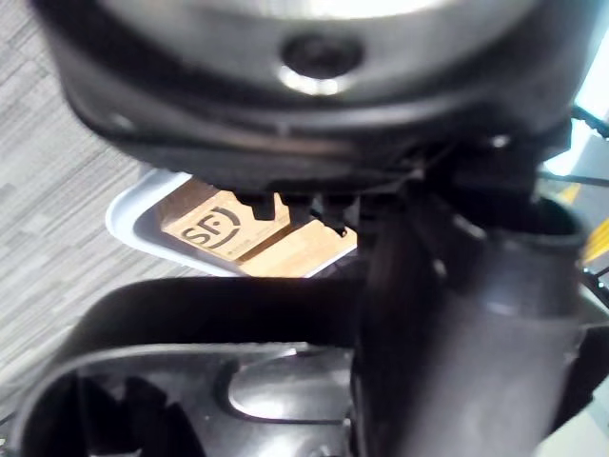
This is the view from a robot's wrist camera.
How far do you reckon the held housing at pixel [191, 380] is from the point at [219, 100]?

7.7 cm

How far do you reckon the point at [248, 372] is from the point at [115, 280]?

155.0 cm

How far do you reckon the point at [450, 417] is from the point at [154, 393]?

8.1 cm

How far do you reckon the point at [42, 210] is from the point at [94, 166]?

24.1 cm

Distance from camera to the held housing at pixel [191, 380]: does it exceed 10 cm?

Nope

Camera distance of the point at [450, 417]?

4.8 cm

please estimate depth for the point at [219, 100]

4.4 cm

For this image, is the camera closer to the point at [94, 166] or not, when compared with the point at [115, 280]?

Yep

